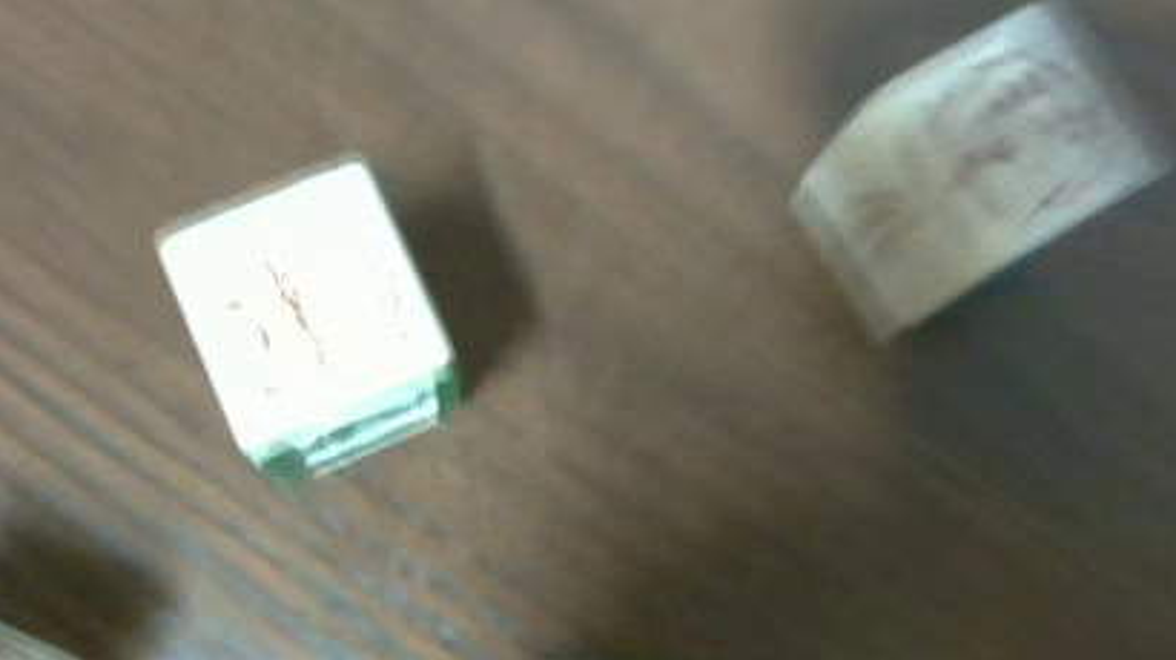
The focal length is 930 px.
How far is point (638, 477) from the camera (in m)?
0.15
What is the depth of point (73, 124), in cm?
15.2
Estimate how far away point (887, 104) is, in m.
0.13
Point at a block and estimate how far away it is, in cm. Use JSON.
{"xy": [288, 262], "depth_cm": 12.1}
